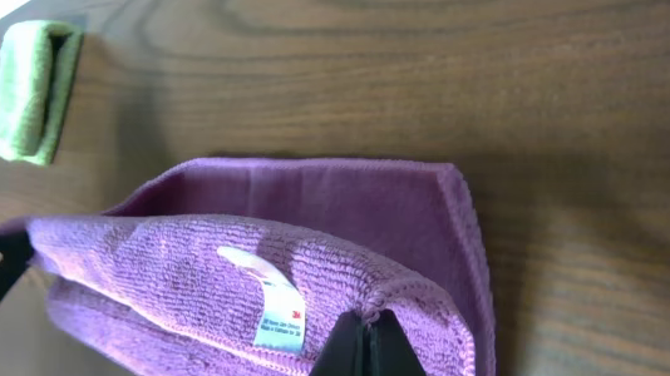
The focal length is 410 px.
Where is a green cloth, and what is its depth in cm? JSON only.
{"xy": [23, 118], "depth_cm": 40.1}
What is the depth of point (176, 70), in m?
0.302
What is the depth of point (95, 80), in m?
0.386
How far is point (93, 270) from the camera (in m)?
0.205
